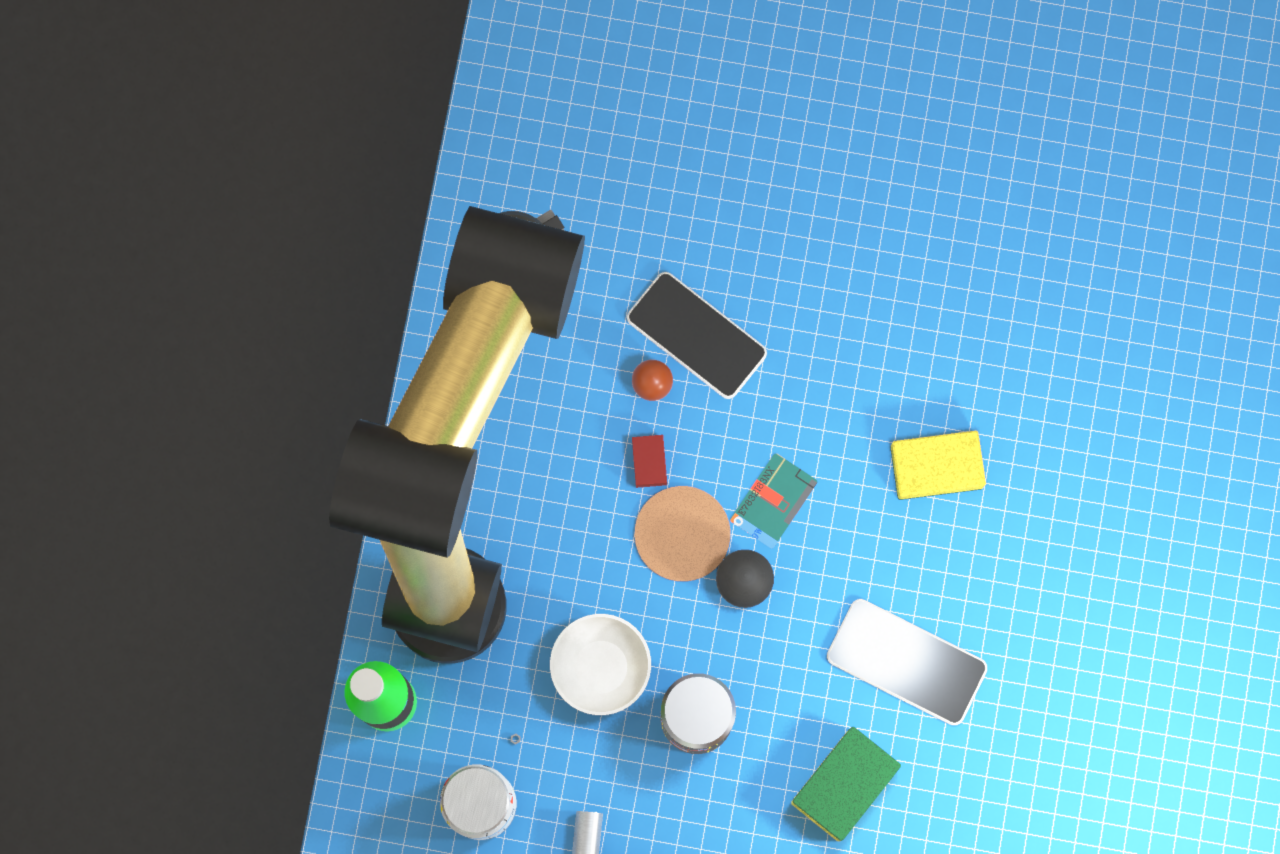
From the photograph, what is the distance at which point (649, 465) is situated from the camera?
3038mm

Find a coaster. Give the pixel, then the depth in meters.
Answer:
(682, 533), 3.042 meters

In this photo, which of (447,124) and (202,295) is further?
(202,295)

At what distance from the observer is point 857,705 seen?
3.017 m

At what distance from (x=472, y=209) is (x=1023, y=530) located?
2.783ft

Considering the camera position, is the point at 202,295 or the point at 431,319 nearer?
the point at 431,319

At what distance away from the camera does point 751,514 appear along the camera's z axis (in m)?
3.049

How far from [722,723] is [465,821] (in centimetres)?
26.9

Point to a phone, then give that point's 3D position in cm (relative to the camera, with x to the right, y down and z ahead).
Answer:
[696,335], at (5.9, -9.5, 307.2)

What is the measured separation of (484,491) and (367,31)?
0.952 m

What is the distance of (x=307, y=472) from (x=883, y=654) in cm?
96.6

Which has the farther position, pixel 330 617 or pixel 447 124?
pixel 330 617

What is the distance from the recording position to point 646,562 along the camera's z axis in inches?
119.59

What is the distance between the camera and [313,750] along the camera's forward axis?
3.640 metres

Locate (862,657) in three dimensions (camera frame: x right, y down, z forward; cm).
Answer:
(22.7, 23.5, 301.7)

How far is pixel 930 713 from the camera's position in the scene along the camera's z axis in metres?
3.008

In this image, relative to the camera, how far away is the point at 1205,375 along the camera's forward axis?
10.078 feet

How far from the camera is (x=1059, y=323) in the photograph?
308.1 cm

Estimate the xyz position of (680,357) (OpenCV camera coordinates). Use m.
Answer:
(0.042, -0.072, 3.068)
